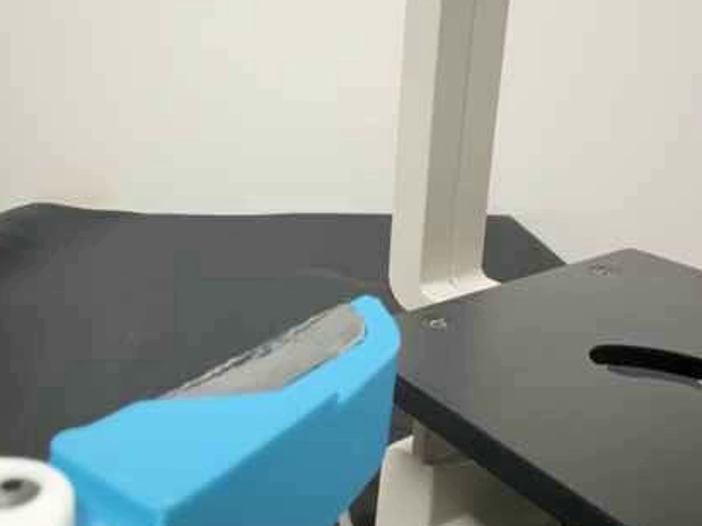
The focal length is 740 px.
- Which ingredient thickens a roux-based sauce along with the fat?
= Flour
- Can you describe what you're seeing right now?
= I see a blue gripper part with a grey inner pad in front of a dark surface, with a pale upright column and a flat black platform to the right, all against an off-white wall.
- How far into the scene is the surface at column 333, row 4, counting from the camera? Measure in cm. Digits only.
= 81.0
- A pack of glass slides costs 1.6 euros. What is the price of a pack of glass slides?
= 1.6 euros
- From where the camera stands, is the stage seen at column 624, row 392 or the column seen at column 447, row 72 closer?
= stage
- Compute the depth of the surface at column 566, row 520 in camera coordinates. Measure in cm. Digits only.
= 21.4
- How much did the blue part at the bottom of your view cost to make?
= I can't tell from the photo.
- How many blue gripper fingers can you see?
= I can see one blue gripper finger.
